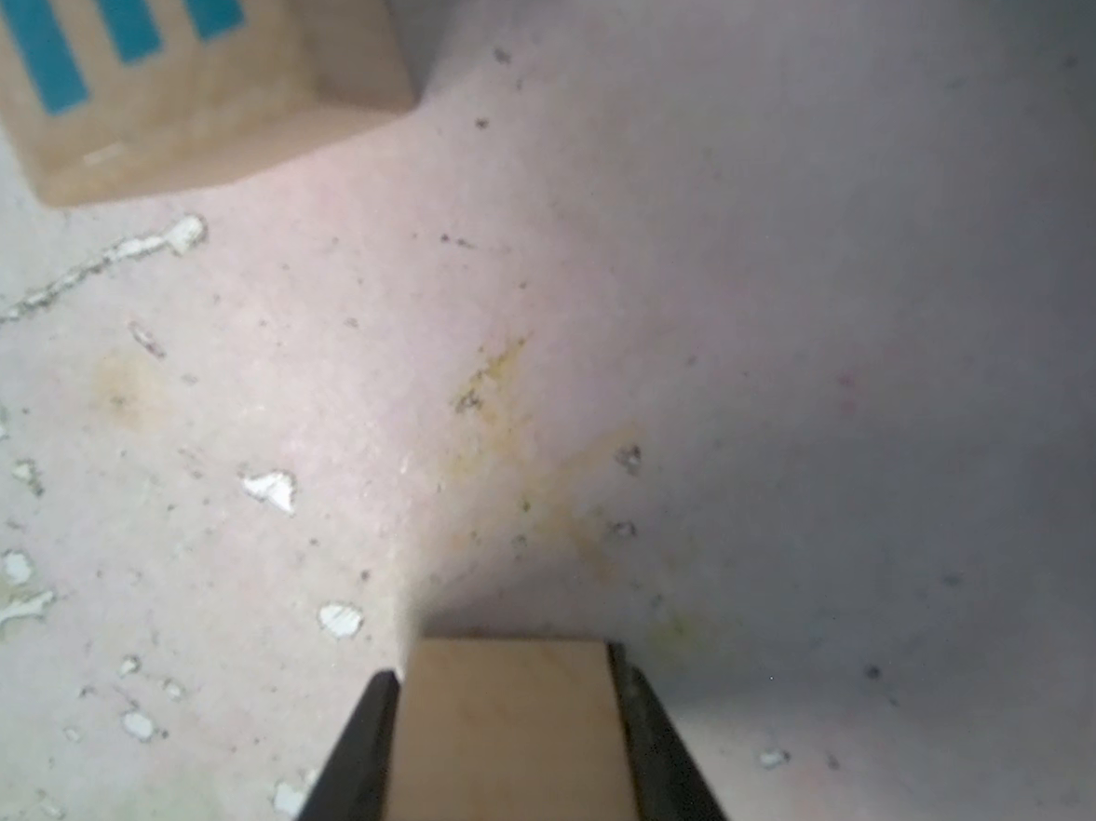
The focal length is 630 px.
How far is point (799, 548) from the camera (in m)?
0.086
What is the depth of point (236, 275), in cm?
8.6
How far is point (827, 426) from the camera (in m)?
0.081
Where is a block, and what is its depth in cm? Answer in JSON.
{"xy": [510, 792], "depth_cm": 7.1}
